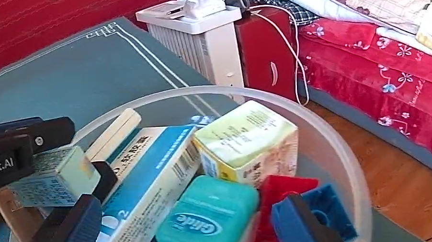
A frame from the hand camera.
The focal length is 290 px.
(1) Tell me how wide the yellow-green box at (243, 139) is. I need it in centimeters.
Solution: 6.2 cm
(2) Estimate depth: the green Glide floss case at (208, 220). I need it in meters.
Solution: 0.137 m
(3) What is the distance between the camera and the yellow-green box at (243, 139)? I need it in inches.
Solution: 6.8 in
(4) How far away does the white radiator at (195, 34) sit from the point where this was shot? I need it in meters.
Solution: 0.947 m
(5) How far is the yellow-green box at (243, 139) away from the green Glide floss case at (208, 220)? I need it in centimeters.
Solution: 5.6 cm
